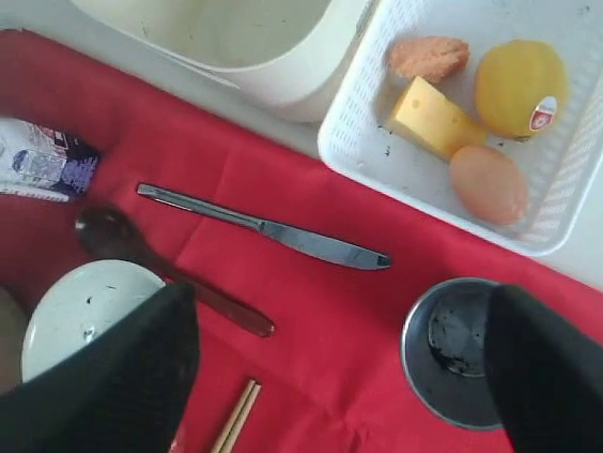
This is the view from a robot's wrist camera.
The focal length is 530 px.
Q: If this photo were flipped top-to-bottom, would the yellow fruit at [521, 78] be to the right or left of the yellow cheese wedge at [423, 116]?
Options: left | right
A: right
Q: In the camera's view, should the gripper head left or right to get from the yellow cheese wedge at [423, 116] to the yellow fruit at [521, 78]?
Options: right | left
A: right
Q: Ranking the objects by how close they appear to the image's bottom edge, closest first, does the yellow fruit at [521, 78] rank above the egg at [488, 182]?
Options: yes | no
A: no
